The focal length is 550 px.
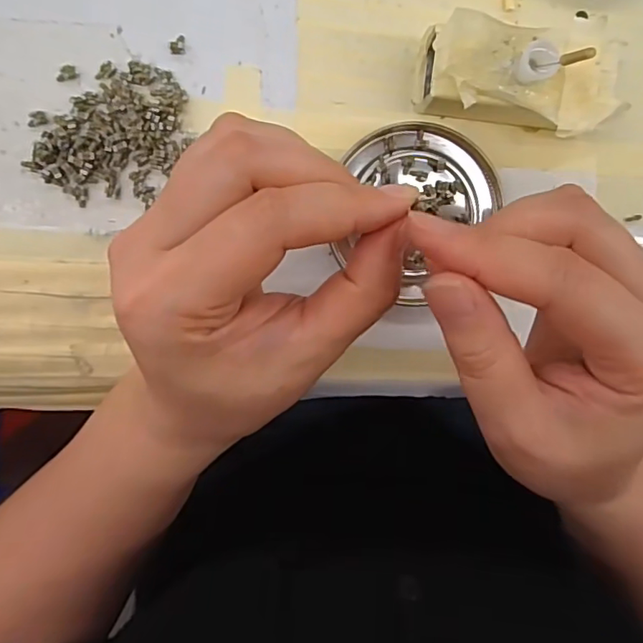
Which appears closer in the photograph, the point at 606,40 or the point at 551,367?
the point at 551,367

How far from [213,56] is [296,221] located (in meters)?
0.133

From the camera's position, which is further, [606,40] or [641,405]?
[606,40]

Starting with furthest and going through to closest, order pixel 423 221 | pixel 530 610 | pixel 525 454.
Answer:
pixel 530 610, pixel 525 454, pixel 423 221

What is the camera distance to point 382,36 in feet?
0.756

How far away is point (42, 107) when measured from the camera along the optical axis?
0.237 meters

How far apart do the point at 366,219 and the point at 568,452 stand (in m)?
0.093

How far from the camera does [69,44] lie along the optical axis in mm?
236

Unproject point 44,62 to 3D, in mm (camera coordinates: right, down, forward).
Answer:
(-115, -110, 237)

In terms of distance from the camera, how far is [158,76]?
0.235m

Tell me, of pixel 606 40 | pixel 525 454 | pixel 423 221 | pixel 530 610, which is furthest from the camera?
pixel 530 610

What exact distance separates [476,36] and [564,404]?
0.144 m

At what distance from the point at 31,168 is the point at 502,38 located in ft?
0.663

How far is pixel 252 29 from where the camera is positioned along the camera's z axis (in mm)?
231

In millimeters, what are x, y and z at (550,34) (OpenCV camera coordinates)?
(93, -117, 198)

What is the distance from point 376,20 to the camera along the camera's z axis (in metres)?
0.230

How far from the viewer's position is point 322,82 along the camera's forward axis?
0.234 meters

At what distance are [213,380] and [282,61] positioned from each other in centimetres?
14.6

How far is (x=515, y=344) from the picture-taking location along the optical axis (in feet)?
0.508

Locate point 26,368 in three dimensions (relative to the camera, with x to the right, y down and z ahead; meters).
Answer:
(-0.120, 0.016, 0.254)

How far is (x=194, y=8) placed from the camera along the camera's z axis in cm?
23.2

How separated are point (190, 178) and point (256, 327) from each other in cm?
4.8

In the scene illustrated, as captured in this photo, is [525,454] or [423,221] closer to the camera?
[423,221]
